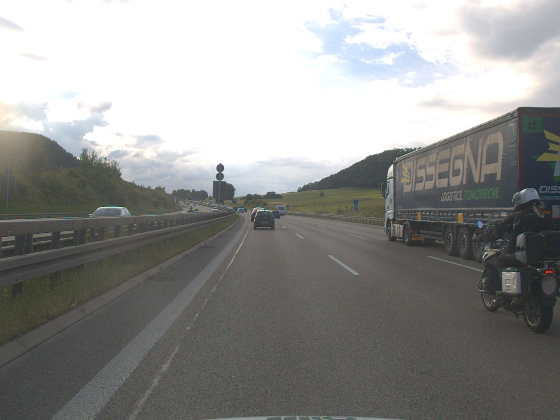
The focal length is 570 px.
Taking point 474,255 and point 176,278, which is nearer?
point 176,278

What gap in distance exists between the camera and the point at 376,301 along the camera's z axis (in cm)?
980

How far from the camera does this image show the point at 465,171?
18315 mm

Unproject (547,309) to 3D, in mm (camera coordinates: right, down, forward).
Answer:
(3100, 1094, 6535)

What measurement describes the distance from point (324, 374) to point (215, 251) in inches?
626

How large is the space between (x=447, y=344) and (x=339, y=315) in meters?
2.09

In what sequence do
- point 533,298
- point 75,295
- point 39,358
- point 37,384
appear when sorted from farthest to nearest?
point 75,295, point 533,298, point 39,358, point 37,384

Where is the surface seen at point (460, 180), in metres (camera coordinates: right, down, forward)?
(5.97, -0.95, 18.66)

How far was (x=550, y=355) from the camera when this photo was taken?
242 inches

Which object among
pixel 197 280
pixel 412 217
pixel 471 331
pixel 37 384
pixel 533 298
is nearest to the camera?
pixel 37 384

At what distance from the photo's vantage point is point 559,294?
6.23 meters

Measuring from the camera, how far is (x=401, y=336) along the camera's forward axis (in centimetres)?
700

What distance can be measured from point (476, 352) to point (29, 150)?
83.1 meters

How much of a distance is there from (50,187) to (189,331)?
73078 mm

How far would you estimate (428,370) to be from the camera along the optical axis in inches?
221

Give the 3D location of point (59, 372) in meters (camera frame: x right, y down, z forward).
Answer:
(-2.06, 1.45, 5.29)

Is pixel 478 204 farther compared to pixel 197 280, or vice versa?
pixel 478 204

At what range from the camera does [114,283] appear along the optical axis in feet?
33.2

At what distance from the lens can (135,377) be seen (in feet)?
17.4

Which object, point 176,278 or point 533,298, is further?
point 176,278

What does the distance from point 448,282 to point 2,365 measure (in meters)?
9.35

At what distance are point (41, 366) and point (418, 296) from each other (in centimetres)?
684

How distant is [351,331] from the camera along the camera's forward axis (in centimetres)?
731
